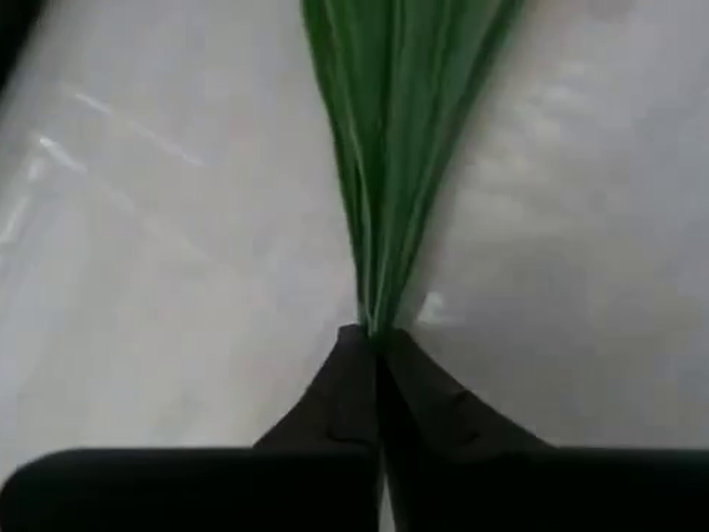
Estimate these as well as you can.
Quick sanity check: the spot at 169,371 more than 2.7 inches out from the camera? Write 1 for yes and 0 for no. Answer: 1
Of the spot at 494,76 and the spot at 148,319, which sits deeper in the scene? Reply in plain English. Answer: That would be the spot at 148,319.
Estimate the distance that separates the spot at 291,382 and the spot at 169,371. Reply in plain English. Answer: That's roughly 1.6 inches.
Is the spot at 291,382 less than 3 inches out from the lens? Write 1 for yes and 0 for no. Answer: 0
